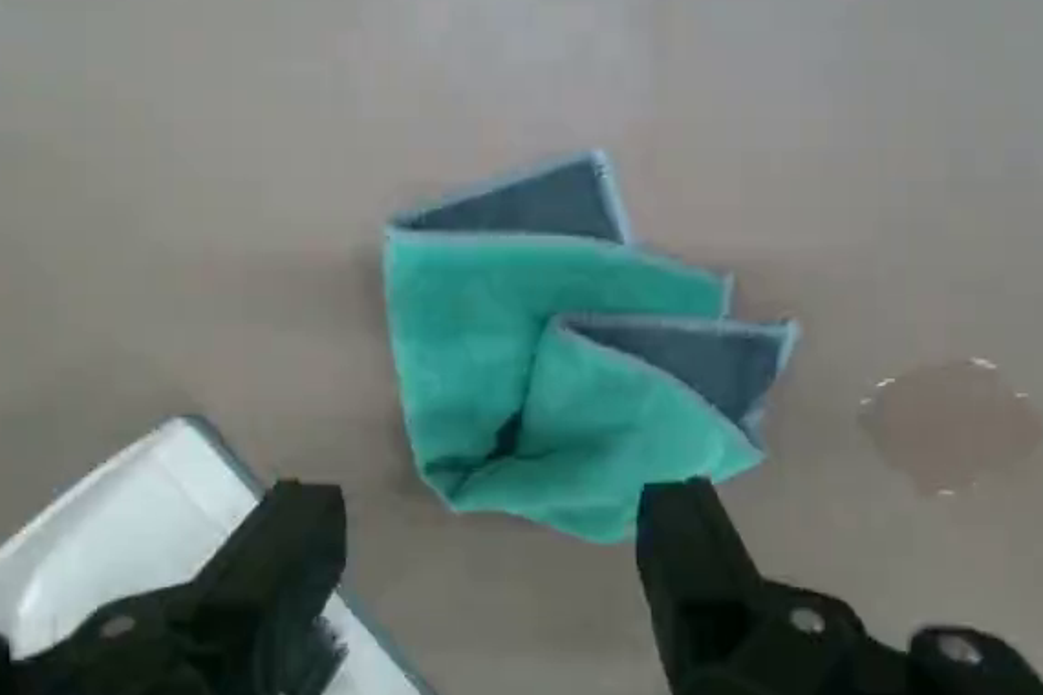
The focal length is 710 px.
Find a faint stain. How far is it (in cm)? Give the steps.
Position in the image: (950, 421)
Endpoints: (884, 459), (1012, 386)
Size in pixels = √((1012 − 884)² + (459 − 386)²) = 147 px
Physical size ≈ 6.1 cm
Distance = focal length × physical size / size in pixels = 710 × 6.1 / 147 = 29.5 cm
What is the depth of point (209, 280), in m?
0.28
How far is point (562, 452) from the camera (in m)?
0.28
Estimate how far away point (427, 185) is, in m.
0.28
